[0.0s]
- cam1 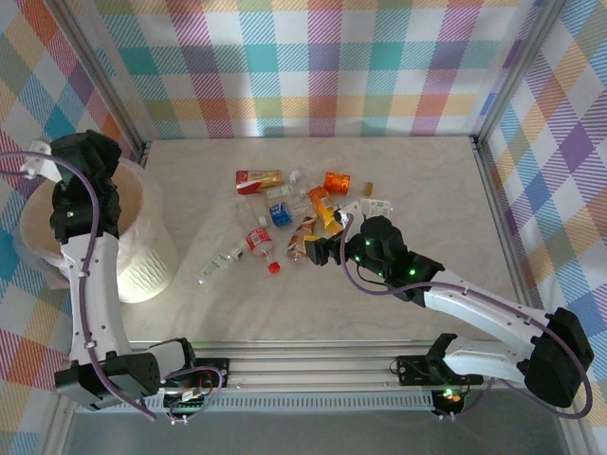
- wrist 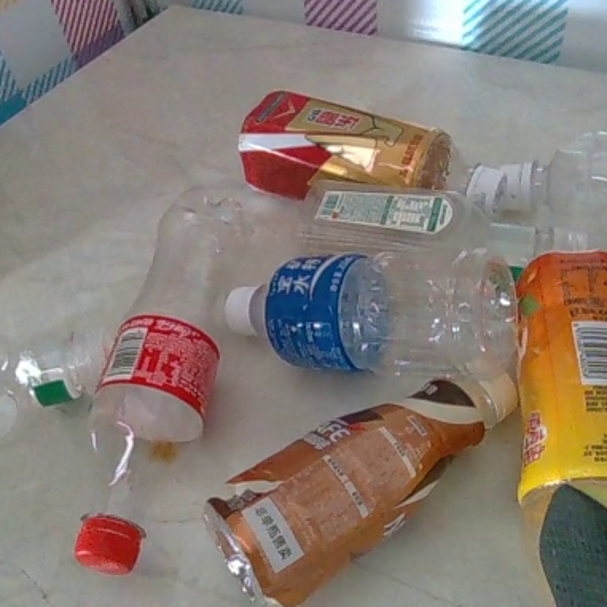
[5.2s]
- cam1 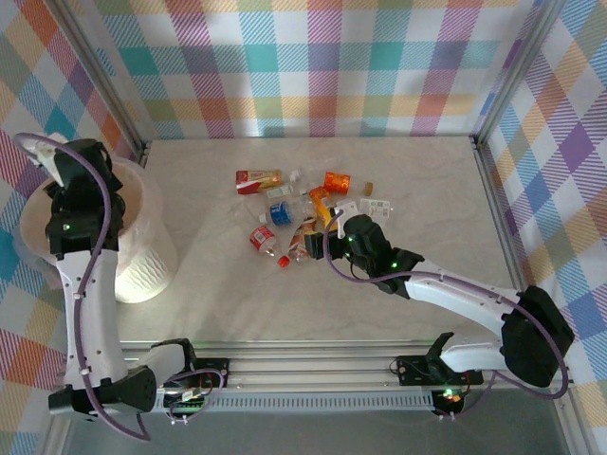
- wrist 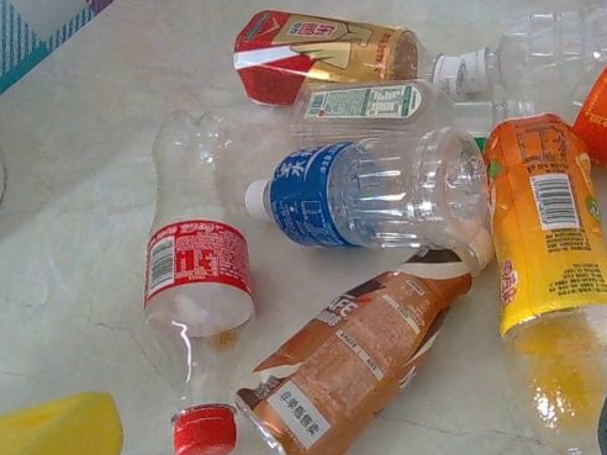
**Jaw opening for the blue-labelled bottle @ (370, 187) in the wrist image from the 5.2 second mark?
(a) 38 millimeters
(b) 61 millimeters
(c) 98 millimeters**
b

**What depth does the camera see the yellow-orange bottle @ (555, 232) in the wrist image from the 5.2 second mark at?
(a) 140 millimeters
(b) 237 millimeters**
b

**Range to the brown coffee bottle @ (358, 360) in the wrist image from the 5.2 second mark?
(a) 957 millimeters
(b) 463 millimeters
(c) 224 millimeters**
c

